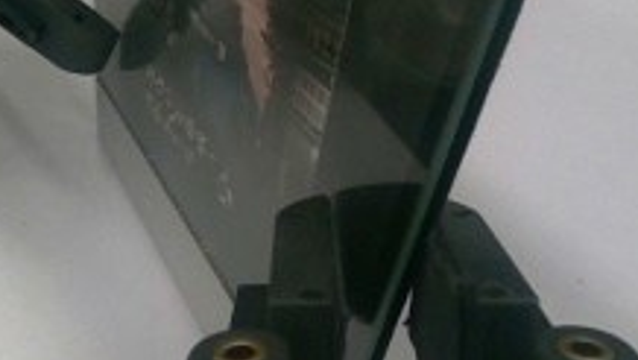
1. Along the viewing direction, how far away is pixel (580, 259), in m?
0.198 m
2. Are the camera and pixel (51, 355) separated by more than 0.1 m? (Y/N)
Y
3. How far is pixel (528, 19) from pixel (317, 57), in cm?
24.0 cm
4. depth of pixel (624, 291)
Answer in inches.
7.4 in
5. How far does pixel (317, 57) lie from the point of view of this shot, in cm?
8.9 cm
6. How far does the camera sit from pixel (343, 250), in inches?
3.6 in
